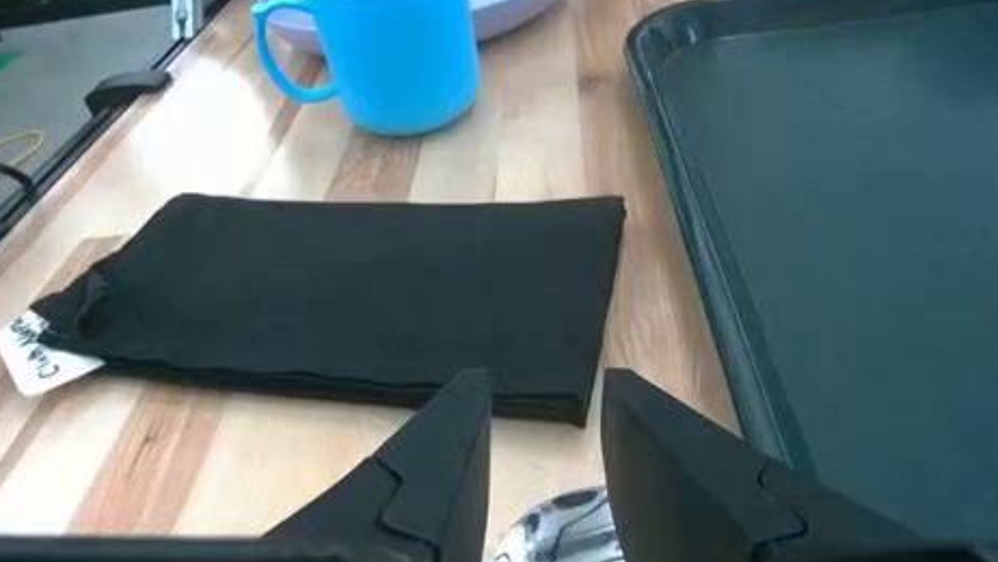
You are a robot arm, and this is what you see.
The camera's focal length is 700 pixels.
Camera view: the black cloth @ [338, 301] left or right of the gripper? -> Left.
To center the gripper on the small white tag @ [39, 366], go left or right? -> Left.
